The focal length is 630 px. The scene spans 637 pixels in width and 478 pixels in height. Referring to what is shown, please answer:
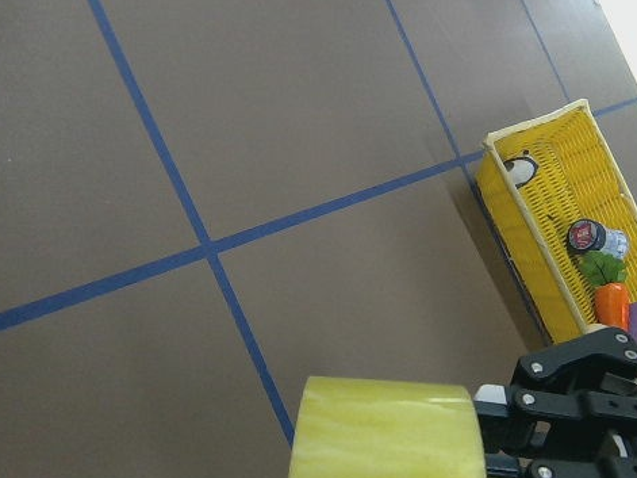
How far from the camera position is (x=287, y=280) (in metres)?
0.519

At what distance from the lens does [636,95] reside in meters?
1.288

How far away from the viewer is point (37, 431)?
36.1 cm

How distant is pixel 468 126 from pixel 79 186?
0.520 m

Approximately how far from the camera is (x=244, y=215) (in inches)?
20.12

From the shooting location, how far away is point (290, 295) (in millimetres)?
515

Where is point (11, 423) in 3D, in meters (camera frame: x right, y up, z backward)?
(-0.172, -0.103, -0.354)

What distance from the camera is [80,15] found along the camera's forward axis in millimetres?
472

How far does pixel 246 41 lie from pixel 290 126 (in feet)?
0.285

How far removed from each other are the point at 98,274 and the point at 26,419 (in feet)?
0.327

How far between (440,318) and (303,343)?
184 millimetres

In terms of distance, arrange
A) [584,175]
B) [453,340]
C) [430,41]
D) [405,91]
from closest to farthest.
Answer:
[453,340]
[405,91]
[430,41]
[584,175]

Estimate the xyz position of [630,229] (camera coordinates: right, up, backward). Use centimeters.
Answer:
(44.2, 1.3, -88.1)

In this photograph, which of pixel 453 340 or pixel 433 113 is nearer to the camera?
pixel 453 340

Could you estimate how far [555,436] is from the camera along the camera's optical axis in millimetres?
231

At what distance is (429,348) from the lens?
23.93 inches

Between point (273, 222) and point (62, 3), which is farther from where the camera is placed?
point (273, 222)

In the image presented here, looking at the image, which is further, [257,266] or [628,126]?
[628,126]

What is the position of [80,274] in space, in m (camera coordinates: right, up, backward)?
(-0.153, -0.023, -0.408)

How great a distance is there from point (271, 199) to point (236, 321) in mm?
117

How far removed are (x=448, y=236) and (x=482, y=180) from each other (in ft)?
0.316

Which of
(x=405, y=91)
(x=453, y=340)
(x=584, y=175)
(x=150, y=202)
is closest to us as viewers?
(x=150, y=202)

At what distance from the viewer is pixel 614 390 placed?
253mm
